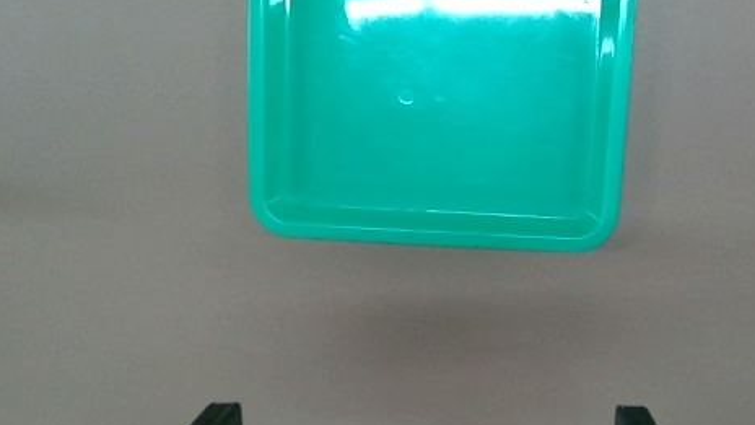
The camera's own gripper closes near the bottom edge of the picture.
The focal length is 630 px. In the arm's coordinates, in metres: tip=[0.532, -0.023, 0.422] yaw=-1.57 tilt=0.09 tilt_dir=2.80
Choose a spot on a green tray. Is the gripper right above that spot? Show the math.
Green tray: pixel (441, 92)
Where the gripper would land: (473, 169)
Gap right in the picture ≈ -0.027 m
Gap up in the picture ≈ 0.073 m
Picture right, in the arm's axes = (cos(yaw), sin(yaw)) = (cos(-1.57), sin(-1.57)) = (0.001, -1.000)
Picture up, in the arm's axes = (-sin(yaw), cos(yaw)) = (1.000, 0.001)
Move = gap right * picture right + gap up * picture up = -0.027 * (0.001, -1.000) + 0.073 * (1.000, 0.001) = (0.073, 0.027) m
Goal = tip + move = (0.532, -0.023) + (0.073, 0.027) = (0.605, 0.004) m
Length of the move = sqrt(0.073^2 + 0.027^2) = 0.078 m
Lined up (within 0.02 m)? 0.078 >= 0.02, so no
